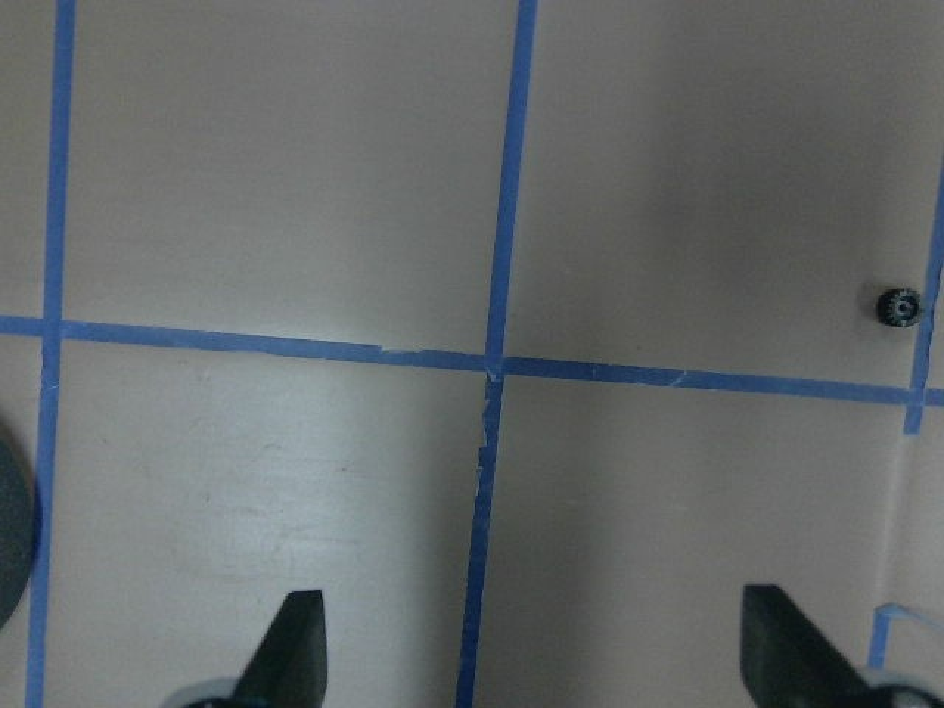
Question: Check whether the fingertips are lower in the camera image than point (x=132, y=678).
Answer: No.

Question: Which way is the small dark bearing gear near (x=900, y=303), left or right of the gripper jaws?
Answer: Right, no doubt.

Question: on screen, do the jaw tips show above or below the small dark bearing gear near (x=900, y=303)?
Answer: The jaw tips appear below the small dark bearing gear near (x=900, y=303) in the photo.

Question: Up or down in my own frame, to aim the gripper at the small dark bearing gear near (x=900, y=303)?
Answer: Go up.

